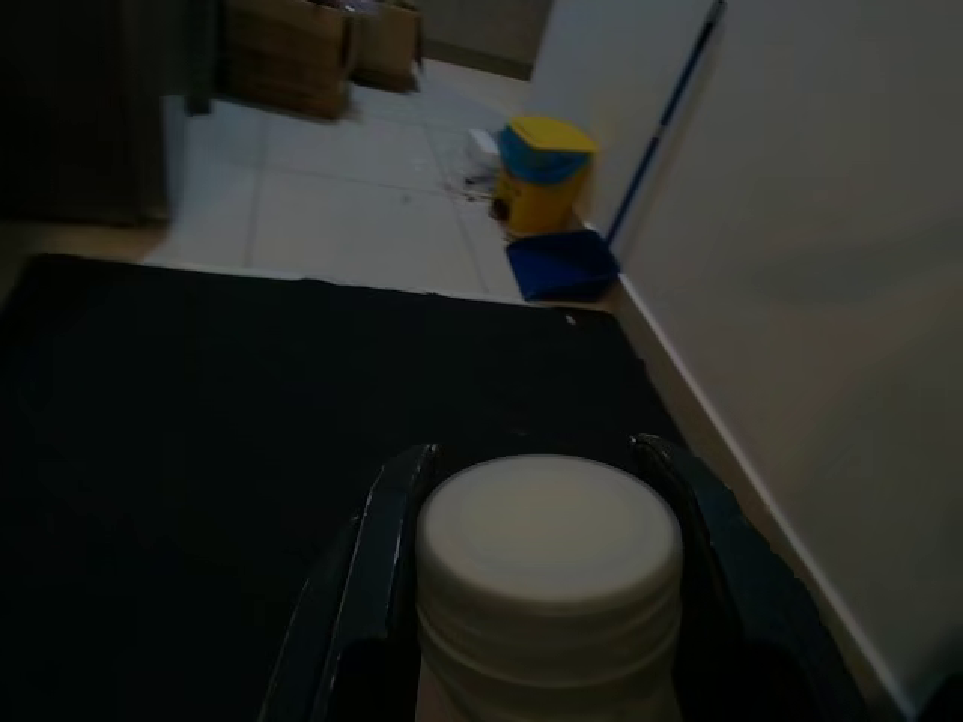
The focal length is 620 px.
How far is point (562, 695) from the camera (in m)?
0.068
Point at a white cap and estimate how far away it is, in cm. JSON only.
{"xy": [549, 561], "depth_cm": 7.0}
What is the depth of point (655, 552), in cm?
7.3
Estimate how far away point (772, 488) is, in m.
1.021
